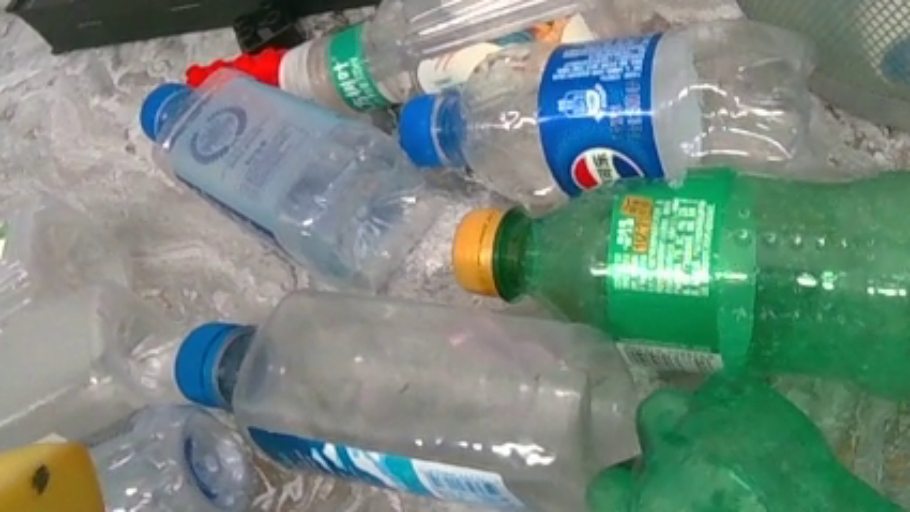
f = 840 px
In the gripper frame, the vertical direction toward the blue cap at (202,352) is down.
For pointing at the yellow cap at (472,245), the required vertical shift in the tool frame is down.
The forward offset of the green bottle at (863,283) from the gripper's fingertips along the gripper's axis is 0.107 meters.
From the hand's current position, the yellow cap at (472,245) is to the left.
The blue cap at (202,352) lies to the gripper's left.
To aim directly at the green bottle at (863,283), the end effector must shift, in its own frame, down.
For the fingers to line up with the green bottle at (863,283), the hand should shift 0.090 meters to the right.
